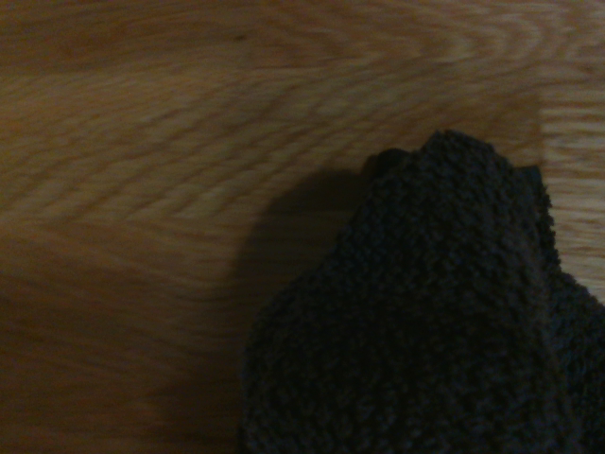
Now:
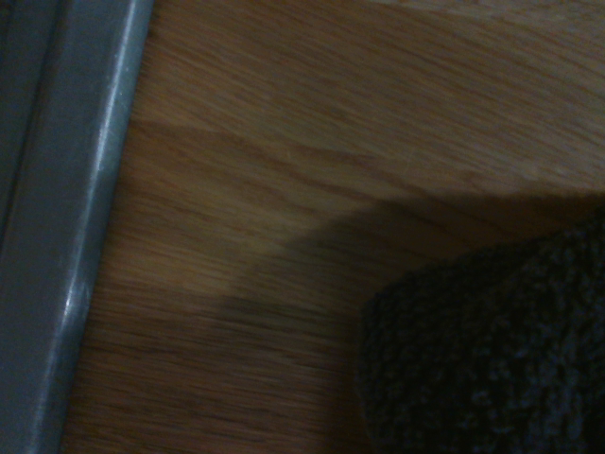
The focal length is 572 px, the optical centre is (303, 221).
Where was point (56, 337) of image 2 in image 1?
out of view
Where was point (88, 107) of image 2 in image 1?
out of view
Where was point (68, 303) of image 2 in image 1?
out of view
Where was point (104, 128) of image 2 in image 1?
out of view
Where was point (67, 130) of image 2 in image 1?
out of view
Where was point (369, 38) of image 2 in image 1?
out of view
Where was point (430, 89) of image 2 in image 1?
out of view
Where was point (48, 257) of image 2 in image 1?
out of view
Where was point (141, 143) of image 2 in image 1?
out of view
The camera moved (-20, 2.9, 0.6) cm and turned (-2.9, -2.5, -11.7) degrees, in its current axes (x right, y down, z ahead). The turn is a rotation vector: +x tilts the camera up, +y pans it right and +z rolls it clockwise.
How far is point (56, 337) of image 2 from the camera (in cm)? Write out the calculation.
In image 1: out of view, so can't triangulate
Depth: about 15.5 cm
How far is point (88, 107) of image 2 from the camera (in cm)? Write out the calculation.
In image 1: out of view, so can't triangulate
Depth: about 16.3 cm
